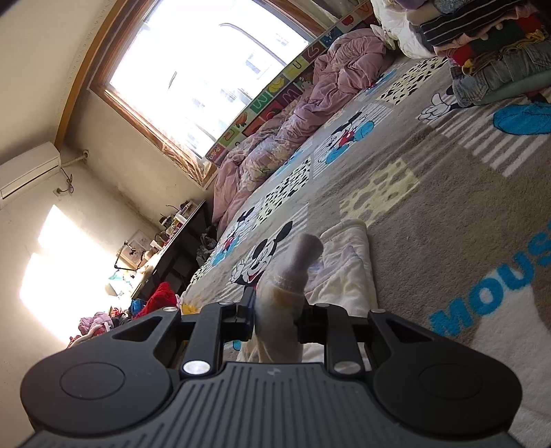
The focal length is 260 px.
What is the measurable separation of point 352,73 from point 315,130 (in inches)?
14.97

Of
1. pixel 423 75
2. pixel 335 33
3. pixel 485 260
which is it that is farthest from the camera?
pixel 335 33

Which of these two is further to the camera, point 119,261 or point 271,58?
point 119,261

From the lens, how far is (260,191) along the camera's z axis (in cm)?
129.1

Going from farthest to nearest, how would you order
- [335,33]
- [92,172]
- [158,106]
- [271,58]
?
[92,172], [158,106], [271,58], [335,33]

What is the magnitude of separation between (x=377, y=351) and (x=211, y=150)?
1.929 meters

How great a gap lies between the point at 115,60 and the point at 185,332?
2466 mm

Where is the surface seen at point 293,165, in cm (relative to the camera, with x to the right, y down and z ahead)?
(9.1, -29.0, 107.6)

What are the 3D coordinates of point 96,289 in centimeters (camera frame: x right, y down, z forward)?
(-130.8, 41.4, 155.4)

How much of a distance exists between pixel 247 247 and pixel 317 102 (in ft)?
3.266

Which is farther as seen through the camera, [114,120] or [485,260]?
[114,120]

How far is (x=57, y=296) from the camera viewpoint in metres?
1.295

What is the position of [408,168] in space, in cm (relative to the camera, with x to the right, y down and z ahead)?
(20.2, -9.7, 33.4)

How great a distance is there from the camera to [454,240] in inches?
7.45

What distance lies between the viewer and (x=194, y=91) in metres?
1.658

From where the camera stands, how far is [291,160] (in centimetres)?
119.2

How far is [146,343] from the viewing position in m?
0.062

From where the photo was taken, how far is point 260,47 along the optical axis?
1390 mm

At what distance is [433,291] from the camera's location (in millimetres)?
179

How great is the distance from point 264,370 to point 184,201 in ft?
7.379

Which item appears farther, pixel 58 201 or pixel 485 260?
pixel 58 201

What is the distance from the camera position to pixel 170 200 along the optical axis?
215.8cm

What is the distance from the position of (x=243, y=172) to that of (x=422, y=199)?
1.410m
